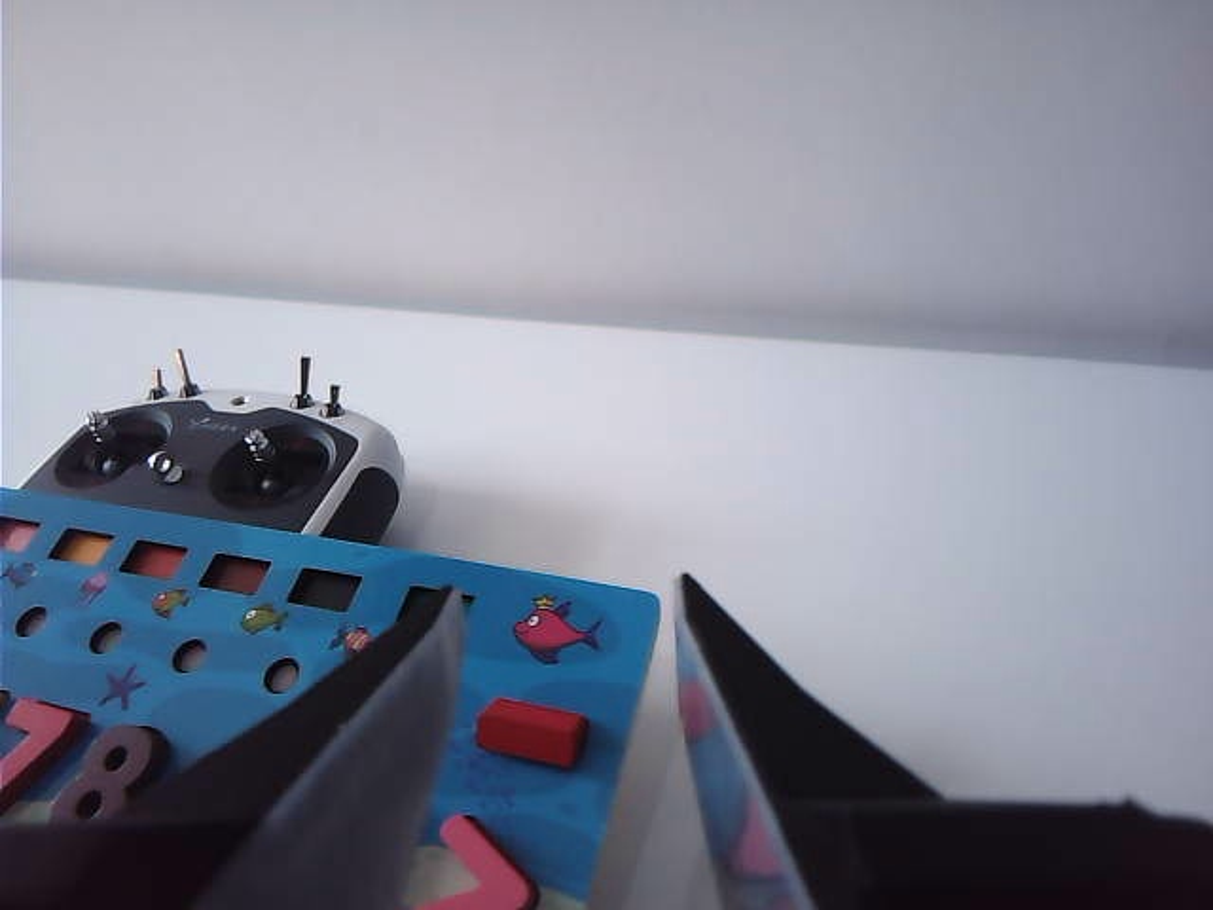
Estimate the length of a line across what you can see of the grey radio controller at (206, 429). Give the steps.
True size ≈ 14.8 cm
Opposite edges: (96, 413), (403, 460)
Apparent size = √((403 - 96)² + (460 - 413)²) = 311 px
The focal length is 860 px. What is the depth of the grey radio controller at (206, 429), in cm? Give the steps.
Distance = focal length · true size / apparent size = 860 · 14.8 / 311 = 40.9 cm
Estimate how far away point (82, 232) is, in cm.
66.1
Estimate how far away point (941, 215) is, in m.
0.487
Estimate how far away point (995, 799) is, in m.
0.288
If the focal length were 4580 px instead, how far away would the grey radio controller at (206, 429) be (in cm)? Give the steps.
Distance = focal length · true size / apparent size = 4580 · 14.8 / 311 = 218.0 cm
